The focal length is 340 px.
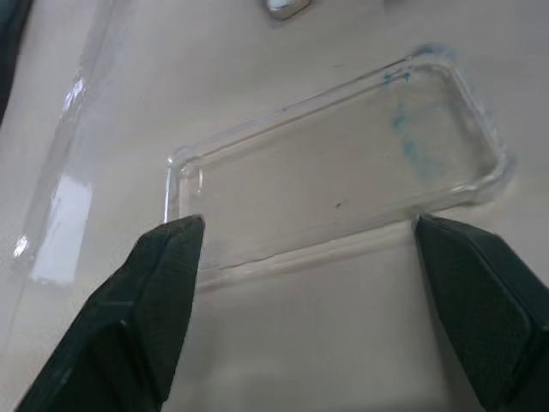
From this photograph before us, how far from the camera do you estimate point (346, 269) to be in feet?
0.330

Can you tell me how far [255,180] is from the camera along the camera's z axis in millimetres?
122

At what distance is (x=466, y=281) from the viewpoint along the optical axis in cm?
7.1

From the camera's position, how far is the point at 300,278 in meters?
0.104

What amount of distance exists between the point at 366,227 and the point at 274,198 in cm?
3.2

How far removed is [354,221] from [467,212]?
0.102 ft

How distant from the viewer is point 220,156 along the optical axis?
132 millimetres

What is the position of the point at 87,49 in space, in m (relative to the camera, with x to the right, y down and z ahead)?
(-0.125, -0.105, 0.222)

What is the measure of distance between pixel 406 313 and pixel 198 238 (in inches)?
2.35

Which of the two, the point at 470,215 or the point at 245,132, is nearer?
the point at 470,215

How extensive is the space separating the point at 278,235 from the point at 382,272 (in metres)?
0.034

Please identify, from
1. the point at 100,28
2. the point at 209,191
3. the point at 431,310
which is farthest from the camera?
the point at 100,28

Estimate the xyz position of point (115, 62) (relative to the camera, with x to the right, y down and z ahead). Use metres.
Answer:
(-0.096, -0.088, 0.202)

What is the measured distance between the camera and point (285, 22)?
0.145 metres

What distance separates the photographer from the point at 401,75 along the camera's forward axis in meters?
0.112

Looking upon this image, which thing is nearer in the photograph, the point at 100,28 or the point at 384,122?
the point at 384,122

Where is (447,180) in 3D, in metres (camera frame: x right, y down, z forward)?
(0.050, -0.008, 0.098)

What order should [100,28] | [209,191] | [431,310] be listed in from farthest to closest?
1. [100,28]
2. [209,191]
3. [431,310]

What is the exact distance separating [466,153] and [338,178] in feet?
0.124

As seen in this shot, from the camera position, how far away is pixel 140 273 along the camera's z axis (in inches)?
2.60

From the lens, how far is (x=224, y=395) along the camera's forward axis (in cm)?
9.6

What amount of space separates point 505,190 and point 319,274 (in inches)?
2.21

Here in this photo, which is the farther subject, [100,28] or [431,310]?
[100,28]
